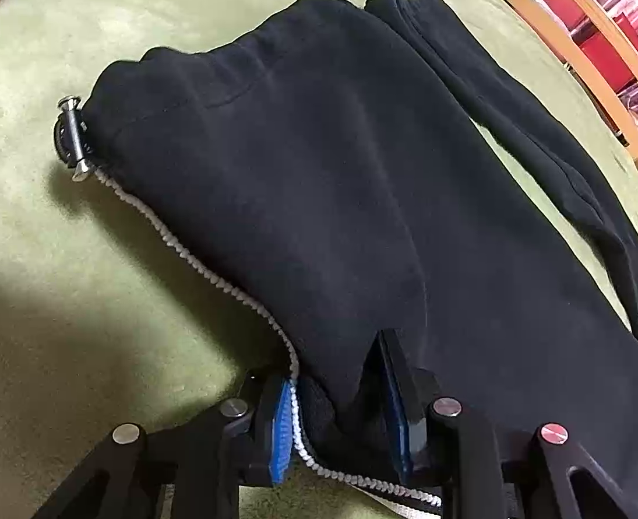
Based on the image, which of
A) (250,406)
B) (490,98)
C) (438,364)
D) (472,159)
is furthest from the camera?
(490,98)

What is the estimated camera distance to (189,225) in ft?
0.308

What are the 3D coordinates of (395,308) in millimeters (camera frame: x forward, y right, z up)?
(131, 28, -18)

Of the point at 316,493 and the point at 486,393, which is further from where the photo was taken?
the point at 486,393

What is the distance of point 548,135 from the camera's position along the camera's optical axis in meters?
0.319

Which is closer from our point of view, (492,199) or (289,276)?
(289,276)

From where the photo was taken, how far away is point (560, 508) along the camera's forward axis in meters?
0.041

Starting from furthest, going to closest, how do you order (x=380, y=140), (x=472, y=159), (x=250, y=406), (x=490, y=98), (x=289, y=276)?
(x=490, y=98)
(x=472, y=159)
(x=380, y=140)
(x=289, y=276)
(x=250, y=406)

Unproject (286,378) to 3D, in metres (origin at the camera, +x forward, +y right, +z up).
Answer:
(0.095, -0.009, -0.032)

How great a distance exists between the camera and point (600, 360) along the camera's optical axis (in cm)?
19.9

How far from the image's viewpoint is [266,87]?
0.474 feet

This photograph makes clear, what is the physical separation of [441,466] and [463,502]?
0.57 inches

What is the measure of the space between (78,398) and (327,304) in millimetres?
84

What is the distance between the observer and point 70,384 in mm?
85

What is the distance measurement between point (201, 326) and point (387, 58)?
0.586 feet

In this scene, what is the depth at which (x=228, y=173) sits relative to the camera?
101mm

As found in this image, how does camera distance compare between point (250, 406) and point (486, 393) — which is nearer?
point (250, 406)

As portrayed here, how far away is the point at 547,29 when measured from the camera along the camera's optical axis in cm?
69.6

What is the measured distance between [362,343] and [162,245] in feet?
0.242

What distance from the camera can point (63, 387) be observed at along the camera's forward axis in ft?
0.273

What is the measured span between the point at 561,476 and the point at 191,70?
0.163 m

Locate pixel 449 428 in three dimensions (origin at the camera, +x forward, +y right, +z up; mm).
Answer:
(68, 28, -37)

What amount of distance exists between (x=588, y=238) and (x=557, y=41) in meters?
0.813
